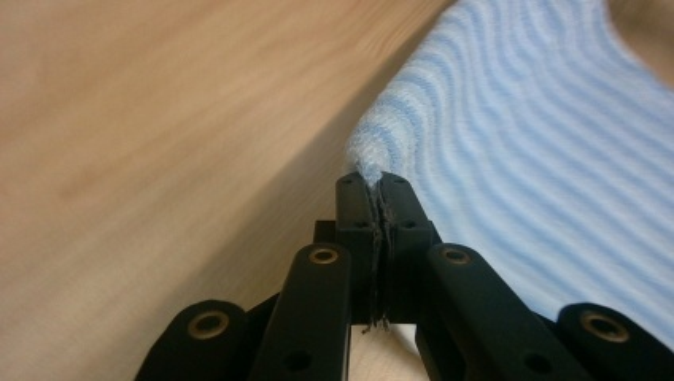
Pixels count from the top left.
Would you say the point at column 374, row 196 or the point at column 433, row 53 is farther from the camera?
the point at column 433, row 53

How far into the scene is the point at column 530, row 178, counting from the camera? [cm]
approx. 19.5 centimeters

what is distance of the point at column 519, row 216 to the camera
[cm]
approx. 18.4 centimeters

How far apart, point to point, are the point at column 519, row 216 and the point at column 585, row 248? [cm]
approx. 4.0 centimeters

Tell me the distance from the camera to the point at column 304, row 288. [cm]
approx. 6.6 centimeters

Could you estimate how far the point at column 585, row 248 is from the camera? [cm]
approx. 18.5 centimeters

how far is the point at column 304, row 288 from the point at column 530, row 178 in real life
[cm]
approx. 17.5 centimeters

